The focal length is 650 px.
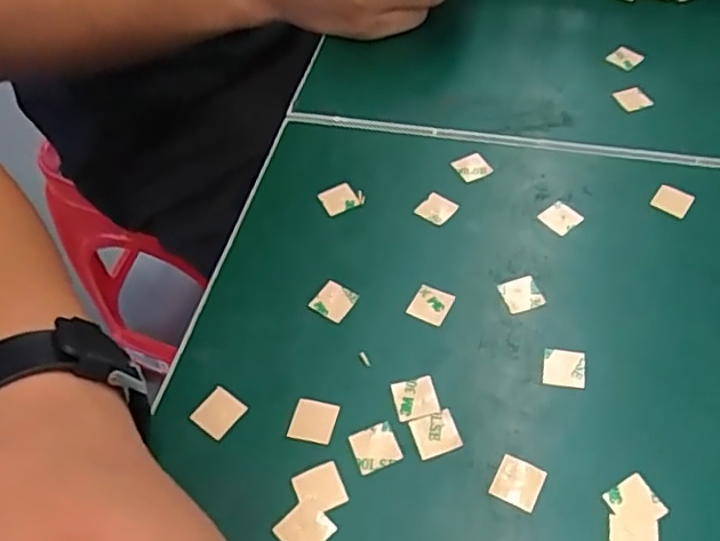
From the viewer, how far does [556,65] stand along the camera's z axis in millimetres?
365

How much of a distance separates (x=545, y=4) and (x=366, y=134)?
172mm

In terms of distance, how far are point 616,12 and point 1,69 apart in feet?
1.292

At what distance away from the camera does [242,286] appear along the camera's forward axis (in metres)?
0.277

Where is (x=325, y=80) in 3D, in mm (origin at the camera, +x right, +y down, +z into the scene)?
(-18, -103, 355)

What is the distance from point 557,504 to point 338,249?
13.7 centimetres

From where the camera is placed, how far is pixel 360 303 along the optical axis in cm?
26.6

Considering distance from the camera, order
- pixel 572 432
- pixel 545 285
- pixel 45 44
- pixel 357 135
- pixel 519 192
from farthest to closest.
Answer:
pixel 45 44 > pixel 357 135 > pixel 519 192 > pixel 545 285 > pixel 572 432

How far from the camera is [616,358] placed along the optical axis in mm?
239

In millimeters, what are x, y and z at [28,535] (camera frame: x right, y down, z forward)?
(-69, 56, 142)

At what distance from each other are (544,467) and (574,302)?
0.232 feet

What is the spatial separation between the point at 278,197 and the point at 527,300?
126 mm

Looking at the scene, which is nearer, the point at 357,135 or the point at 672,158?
the point at 672,158

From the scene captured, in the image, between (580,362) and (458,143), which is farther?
(458,143)

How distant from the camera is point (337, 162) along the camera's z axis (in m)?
0.319

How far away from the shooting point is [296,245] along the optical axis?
0.291 meters

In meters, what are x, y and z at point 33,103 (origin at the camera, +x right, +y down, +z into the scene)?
(-0.275, -0.142, 0.577)

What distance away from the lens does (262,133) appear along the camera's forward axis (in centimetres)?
56.6

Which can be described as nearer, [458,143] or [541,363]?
[541,363]

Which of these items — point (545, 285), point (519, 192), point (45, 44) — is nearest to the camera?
point (545, 285)

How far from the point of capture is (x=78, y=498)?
15.1 centimetres

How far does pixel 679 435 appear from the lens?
0.220 metres

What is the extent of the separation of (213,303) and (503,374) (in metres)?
0.121
